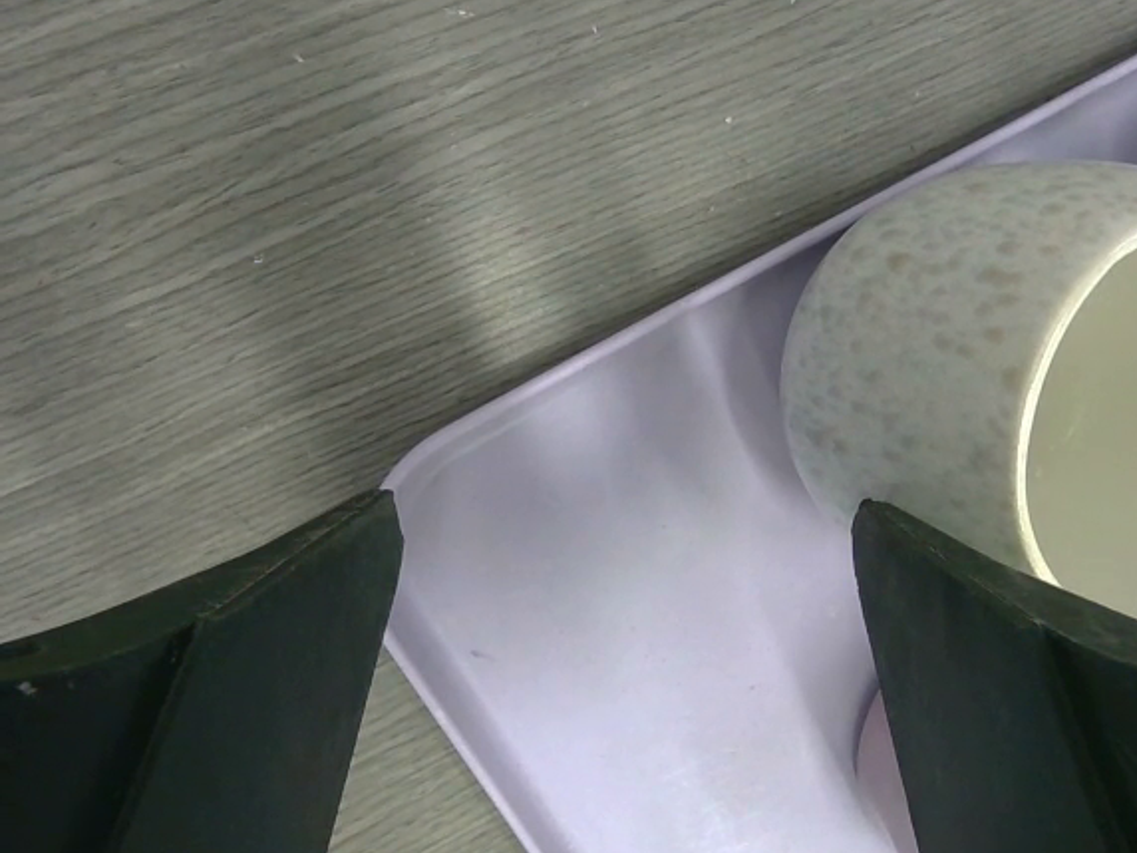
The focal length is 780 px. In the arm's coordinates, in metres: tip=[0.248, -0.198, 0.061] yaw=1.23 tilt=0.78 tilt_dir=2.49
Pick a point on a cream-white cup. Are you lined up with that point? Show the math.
Cream-white cup: at (1026, 360)
Going straight down, the gripper lands at: (574, 465)
Gap right in the image: about 0.050 m
Gap up in the image: about 0.032 m
Image right, in the arm's axes = (cos(yaw), sin(yaw)) = (cos(1.23), sin(1.23)) = (0.334, 0.942)
Image up, in the arm's axes = (-sin(yaw), cos(yaw)) = (-0.942, 0.334)
Move = gap right * image right + gap up * image up = 0.050 * (0.334, 0.942) + 0.032 * (-0.942, 0.334) = (-0.013, 0.058) m
New position = tip + move = (0.248, -0.198) + (-0.013, 0.058) = (0.235, -0.140) m
Distance to move = sqrt((-0.013)^2 + 0.058^2) = 0.059 m
Lined up (within 0.02 m)? 0.059 >= 0.02, so no
